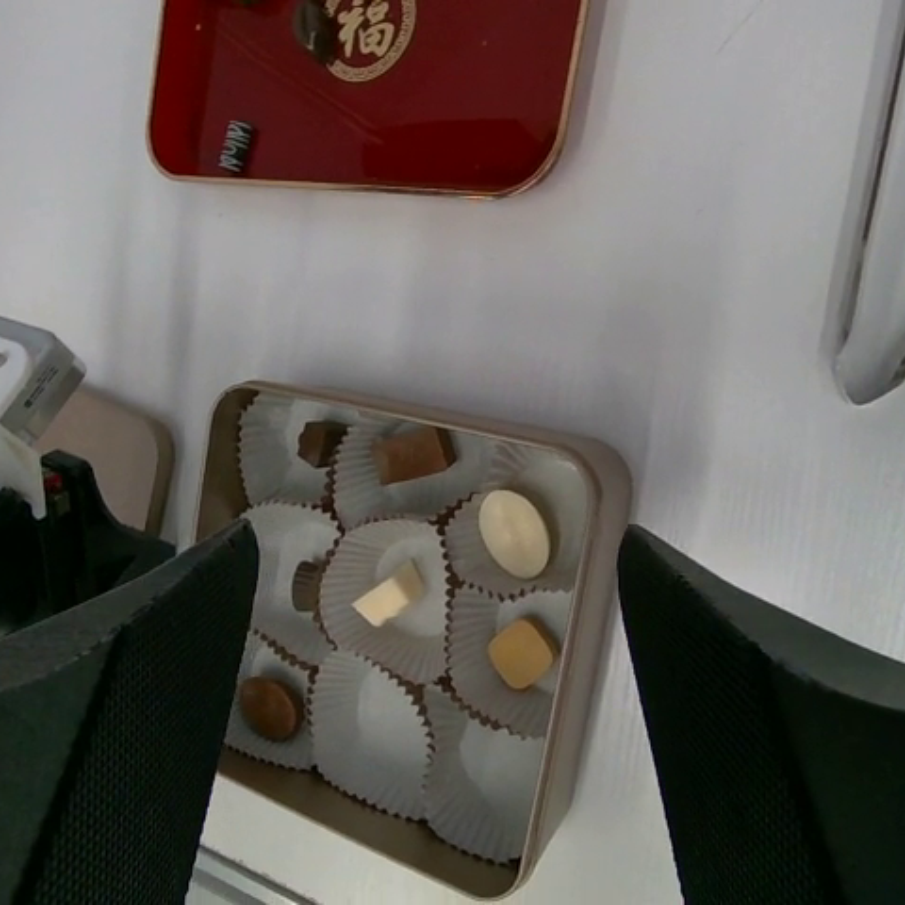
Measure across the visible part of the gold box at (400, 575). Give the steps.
Actual size ≈ 18.8 cm
Endpoints: (352, 839), (431, 409)
Size in the image = sqrt((431 - 352)^2 + (839 - 409)^2) = 437 px
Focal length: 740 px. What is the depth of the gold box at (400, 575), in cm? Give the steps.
Distance = focal length * actual size / size in the image = 740 * 18.8 / 437 = 31.8 cm
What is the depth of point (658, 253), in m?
0.306
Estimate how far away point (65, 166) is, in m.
0.456
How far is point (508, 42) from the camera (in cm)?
32.9
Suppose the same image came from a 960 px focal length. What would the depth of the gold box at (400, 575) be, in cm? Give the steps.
Distance = focal length * actual size / size in the image = 960 * 18.8 / 437 = 41.3 cm
